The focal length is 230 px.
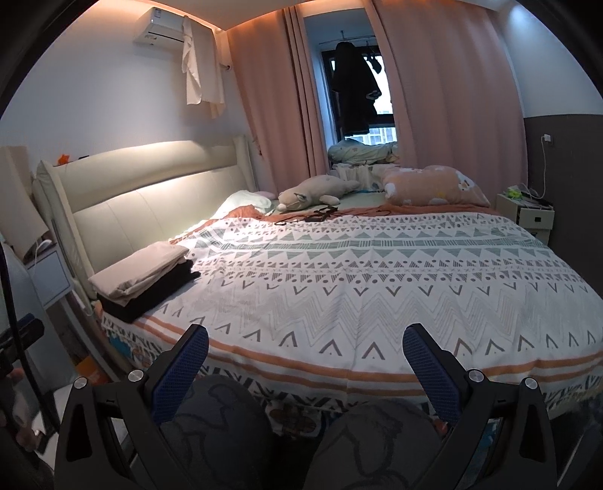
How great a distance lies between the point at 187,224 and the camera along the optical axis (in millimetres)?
1292

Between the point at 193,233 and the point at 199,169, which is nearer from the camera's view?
the point at 193,233

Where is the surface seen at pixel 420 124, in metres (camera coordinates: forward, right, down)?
(1.445, 0.915, -1.070)

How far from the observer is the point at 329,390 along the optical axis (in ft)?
1.142

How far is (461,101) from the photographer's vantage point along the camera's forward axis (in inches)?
47.84

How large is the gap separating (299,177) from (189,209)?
3.352 ft

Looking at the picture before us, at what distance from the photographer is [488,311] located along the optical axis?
0.359 m

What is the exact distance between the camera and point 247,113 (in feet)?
5.880

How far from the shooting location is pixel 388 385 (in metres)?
0.306

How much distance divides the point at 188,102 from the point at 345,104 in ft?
4.624

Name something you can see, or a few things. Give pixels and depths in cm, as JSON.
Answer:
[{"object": "headboard", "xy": [151, 196], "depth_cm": 105.6}, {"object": "folded black garment", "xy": [155, 294], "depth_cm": 59.9}, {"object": "plush toy", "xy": [317, 192], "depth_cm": 156.5}, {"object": "peach pillow", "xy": [433, 187], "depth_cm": 114.8}, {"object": "patterned bedspread", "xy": [358, 279], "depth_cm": 58.6}, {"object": "folded beige cloth", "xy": [140, 273], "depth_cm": 55.7}]

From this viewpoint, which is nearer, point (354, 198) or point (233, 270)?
point (233, 270)

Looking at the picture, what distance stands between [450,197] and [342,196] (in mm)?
820

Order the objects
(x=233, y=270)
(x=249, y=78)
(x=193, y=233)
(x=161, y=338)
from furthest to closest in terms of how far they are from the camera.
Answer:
(x=249, y=78) → (x=193, y=233) → (x=233, y=270) → (x=161, y=338)

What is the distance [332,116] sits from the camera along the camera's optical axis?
7.830 ft

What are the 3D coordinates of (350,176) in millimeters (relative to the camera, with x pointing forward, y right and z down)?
(1891, 395, -717)

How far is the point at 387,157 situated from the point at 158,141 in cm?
191.1

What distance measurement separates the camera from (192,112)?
140.9cm
